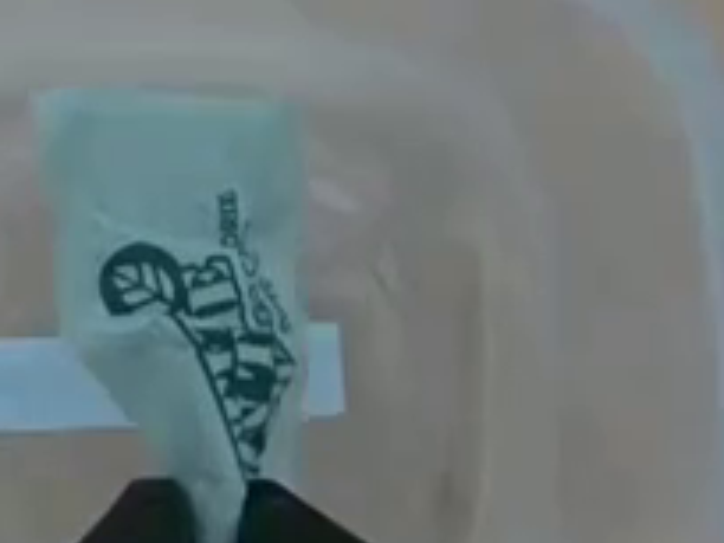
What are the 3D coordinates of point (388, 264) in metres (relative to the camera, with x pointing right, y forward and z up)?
(0.003, 0.151, 0.001)

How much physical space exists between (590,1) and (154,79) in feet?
0.183

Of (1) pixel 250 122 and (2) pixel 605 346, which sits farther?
(2) pixel 605 346

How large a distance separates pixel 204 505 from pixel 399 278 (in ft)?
0.176

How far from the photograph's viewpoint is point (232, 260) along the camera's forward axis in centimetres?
11.7

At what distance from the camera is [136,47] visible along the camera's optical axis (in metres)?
0.147

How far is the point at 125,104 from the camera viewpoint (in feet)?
0.394

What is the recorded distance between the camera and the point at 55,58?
0.478 feet

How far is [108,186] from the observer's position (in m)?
0.115

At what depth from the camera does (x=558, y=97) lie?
15.7 cm

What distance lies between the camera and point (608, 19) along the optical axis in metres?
0.157

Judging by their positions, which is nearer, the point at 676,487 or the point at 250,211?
the point at 250,211

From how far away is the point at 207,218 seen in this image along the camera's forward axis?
118mm

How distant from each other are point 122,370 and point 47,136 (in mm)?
27

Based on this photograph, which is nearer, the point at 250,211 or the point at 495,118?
the point at 250,211

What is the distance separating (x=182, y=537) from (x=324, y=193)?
0.220ft

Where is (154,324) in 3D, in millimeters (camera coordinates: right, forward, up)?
(-20, 111, -5)

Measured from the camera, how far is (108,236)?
0.113m

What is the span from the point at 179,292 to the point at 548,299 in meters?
0.060

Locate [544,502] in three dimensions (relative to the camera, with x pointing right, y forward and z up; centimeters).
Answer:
(2.3, 15.6, -3.0)

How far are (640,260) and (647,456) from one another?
25mm
